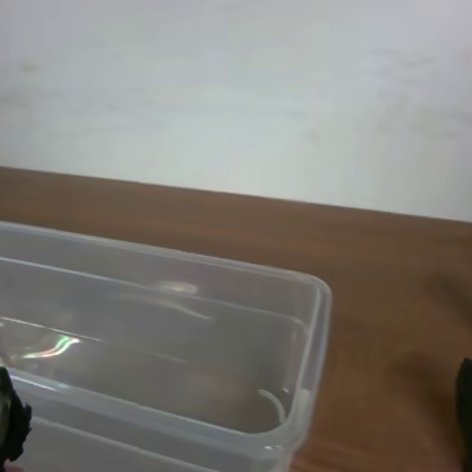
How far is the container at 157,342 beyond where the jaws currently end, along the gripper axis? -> Around 8.0 in
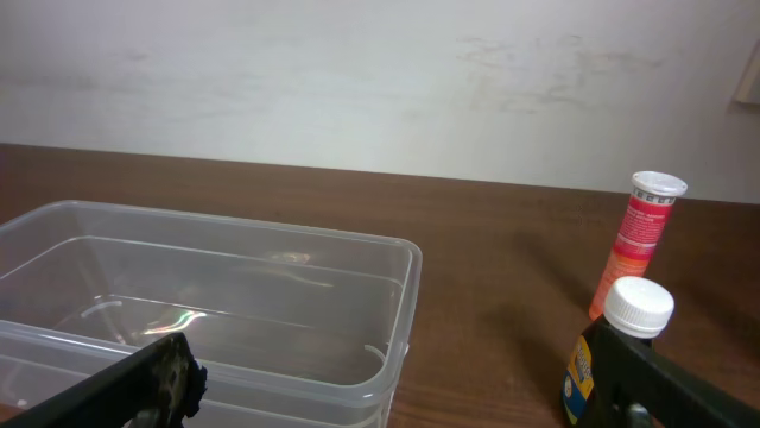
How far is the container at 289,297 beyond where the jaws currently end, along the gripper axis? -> Around 7.6 in
